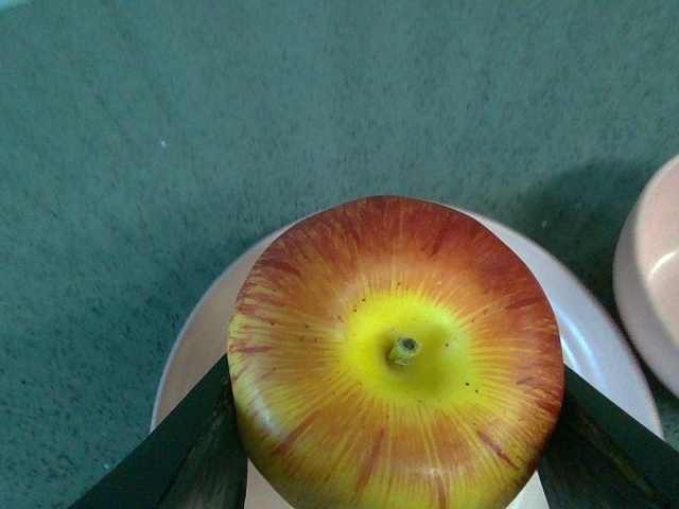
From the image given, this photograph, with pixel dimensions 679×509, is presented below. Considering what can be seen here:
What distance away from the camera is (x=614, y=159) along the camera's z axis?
0.820ft

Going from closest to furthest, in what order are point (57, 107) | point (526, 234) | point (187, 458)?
point (187, 458)
point (526, 234)
point (57, 107)

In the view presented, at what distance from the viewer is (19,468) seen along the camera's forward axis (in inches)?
7.59

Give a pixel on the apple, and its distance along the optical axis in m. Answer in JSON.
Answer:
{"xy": [395, 355], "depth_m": 0.077}

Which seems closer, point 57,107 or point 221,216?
point 221,216

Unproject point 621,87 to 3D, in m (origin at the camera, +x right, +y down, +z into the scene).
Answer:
(0.185, -0.114, 0.275)

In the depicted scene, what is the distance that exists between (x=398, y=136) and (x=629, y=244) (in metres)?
0.145

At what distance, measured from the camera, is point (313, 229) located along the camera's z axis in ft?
0.285

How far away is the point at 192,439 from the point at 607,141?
0.285 meters

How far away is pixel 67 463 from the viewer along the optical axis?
0.631ft

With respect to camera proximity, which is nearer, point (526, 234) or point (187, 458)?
point (187, 458)

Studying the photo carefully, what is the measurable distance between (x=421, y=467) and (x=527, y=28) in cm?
33.7

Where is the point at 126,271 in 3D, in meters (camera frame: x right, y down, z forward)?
(-0.118, 0.006, 0.234)

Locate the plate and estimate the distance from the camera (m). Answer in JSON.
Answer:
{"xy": [207, 329], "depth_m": 0.189}

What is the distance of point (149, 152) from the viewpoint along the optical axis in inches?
10.70

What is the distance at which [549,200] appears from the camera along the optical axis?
24.0 cm

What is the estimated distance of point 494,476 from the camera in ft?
0.229

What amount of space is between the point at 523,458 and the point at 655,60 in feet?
1.070

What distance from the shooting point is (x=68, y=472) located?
19.1 cm
